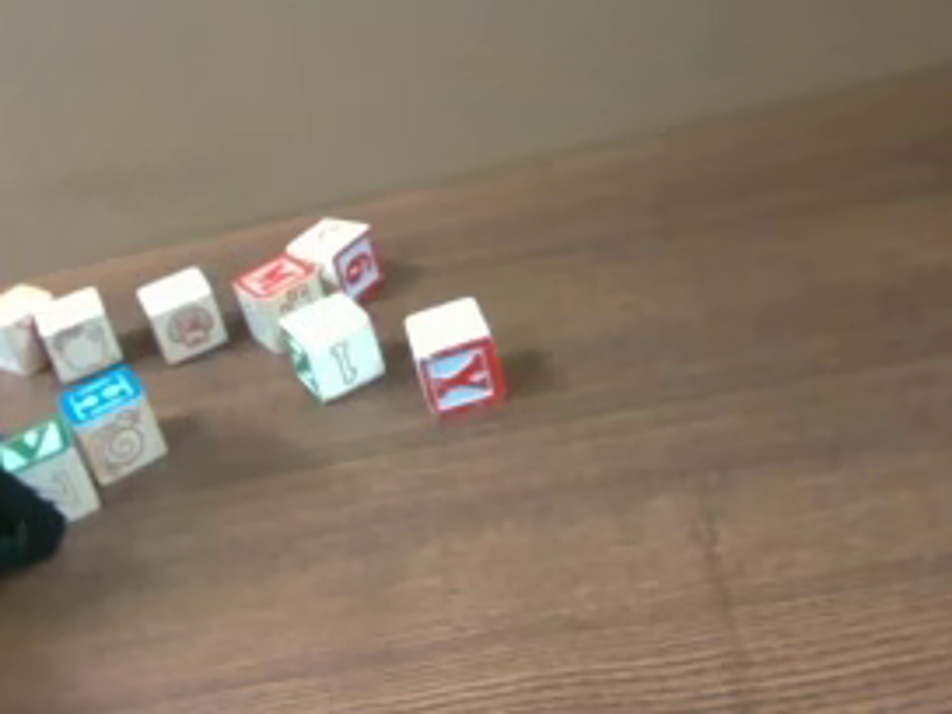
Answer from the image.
Hey, how wide's the pale wooden red-bordered cube @ <453, 344>? 0.032 meters.
Depth to the pale wooden red-bordered cube @ <453, 344>, please. 0.432 meters.
What is the direct line distance between the pale wooden red-bordered cube @ <453, 344> and the pale wooden alphabet-cube tower @ <327, 330>? 0.060 meters.
